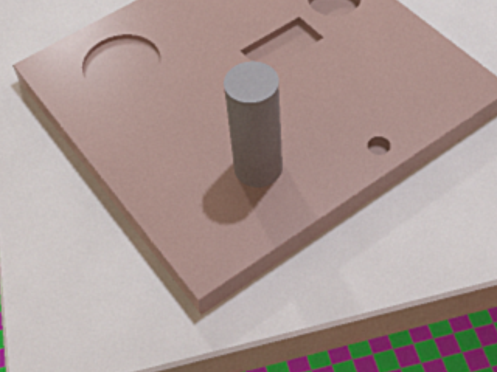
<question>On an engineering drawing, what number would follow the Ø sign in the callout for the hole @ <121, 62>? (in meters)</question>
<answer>0.048</answer>
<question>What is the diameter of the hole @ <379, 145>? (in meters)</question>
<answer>0.013</answer>
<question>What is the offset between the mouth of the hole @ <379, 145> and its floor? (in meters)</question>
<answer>0.007</answer>
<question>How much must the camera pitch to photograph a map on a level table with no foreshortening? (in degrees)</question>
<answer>35</answer>
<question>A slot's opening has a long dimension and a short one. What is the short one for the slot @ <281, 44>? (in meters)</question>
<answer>0.024</answer>
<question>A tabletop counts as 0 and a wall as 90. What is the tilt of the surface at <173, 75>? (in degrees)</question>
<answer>0</answer>
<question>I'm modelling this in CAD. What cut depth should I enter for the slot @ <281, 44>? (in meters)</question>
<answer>0.006</answer>
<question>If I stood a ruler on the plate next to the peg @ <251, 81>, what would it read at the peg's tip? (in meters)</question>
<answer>0.070</answer>
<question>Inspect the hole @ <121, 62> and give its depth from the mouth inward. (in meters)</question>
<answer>0.004</answer>
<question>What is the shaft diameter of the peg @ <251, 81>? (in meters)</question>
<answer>0.026</answer>
